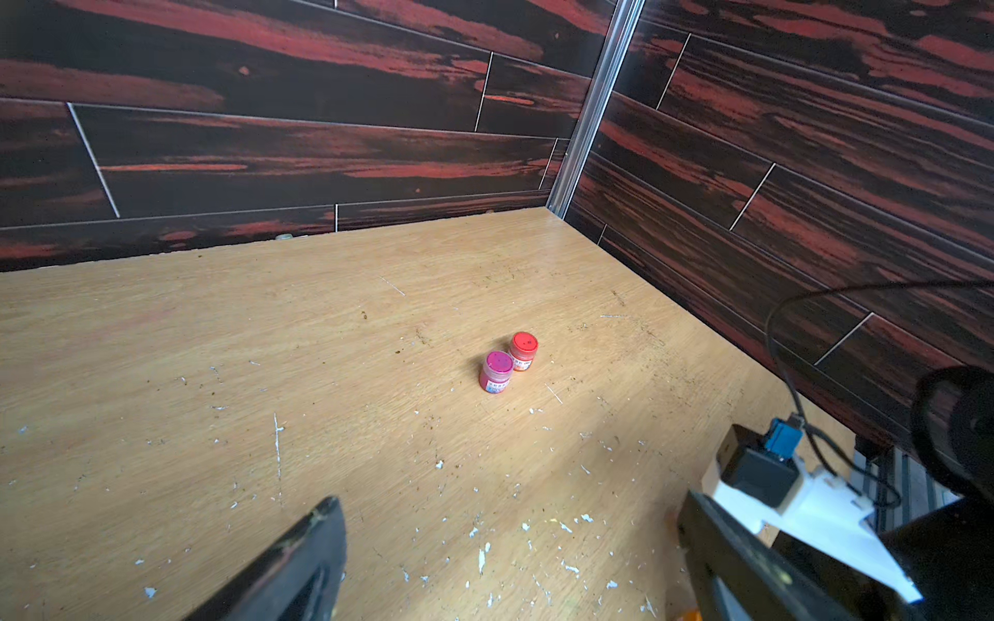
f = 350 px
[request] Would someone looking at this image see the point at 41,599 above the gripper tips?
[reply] Nope
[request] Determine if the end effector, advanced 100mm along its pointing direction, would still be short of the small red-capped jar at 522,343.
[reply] Yep
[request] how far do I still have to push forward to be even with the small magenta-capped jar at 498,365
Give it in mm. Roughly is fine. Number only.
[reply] 249
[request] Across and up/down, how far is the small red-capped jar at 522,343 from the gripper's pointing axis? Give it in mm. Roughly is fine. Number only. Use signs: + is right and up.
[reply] 16, -128
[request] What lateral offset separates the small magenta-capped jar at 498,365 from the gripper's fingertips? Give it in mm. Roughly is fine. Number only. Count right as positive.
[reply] -11
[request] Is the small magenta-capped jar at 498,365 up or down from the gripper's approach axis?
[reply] down
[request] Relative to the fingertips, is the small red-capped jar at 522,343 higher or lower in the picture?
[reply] Higher
